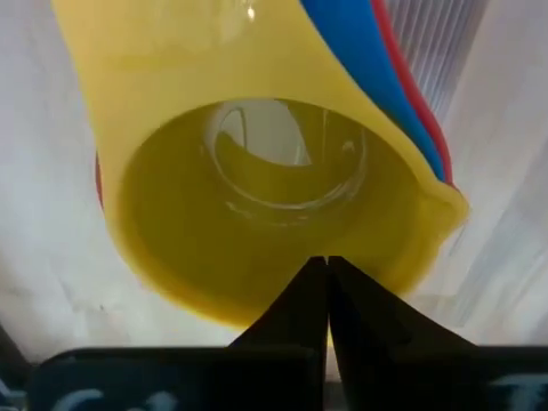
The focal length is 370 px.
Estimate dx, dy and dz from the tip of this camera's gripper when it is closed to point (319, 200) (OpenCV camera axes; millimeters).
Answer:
(3, -22, 37)

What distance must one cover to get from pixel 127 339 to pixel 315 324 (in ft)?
0.70

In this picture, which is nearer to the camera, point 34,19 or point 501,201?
point 34,19

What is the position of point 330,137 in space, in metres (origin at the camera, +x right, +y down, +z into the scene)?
(0.021, -0.025, 0.136)

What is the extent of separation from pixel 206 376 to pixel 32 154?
15.4 cm

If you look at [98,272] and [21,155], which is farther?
[98,272]

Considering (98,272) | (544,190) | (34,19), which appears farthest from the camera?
(98,272)

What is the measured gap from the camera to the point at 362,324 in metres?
0.07

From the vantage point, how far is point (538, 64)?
0.12 m

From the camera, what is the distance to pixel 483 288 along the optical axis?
0.19m

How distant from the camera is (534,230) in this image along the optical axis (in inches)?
6.47

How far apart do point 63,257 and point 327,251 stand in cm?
14.1

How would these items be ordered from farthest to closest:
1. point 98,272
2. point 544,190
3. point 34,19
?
point 98,272 > point 544,190 > point 34,19

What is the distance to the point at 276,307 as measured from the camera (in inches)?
2.85

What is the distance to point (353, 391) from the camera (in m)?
0.08

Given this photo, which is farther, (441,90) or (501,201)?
(501,201)

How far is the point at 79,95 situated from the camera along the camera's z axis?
0.448ft

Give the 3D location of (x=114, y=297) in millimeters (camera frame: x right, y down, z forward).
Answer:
(-90, 52, 212)

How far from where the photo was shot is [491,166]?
14.5 centimetres

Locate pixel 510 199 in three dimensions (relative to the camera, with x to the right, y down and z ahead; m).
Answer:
(0.102, -0.003, 0.154)

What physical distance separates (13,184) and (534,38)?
20.8cm

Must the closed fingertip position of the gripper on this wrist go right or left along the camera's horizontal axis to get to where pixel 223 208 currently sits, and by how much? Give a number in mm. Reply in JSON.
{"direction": "left", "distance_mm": 34}

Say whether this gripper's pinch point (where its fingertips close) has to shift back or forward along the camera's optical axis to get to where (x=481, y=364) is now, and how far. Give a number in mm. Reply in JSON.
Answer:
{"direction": "back", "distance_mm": 75}

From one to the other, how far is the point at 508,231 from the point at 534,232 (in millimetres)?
13

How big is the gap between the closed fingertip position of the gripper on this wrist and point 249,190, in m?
0.05

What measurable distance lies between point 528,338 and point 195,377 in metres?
0.25

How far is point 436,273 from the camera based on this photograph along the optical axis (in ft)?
0.61
